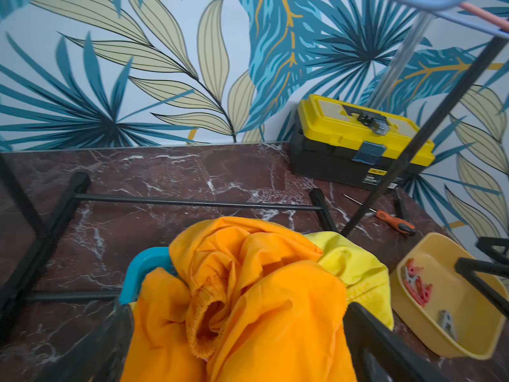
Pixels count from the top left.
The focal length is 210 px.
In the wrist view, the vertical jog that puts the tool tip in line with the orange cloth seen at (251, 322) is 0.128 m down.
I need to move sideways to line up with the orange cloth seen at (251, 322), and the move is 0.013 m to the right.
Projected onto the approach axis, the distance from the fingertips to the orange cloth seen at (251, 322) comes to 0.078 m.
